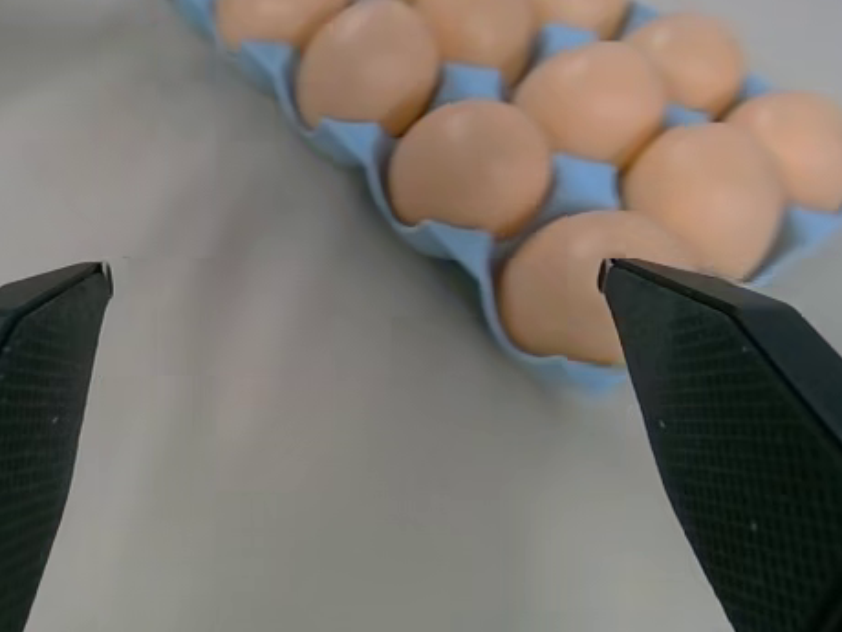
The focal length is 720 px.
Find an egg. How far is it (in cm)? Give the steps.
Pixel: (469, 165)
Edge pixels: (392, 154), (550, 177)
Span in the image = √((550 − 392)² + (177 − 154)²) = 160 px
Real span ≈ 4.3 cm
Depth = focal length × real span / span in the image = 720 × 4.3 / 160 = 19.4 cm
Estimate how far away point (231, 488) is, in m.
0.17
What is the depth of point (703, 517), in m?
0.08
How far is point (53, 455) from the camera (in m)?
0.08
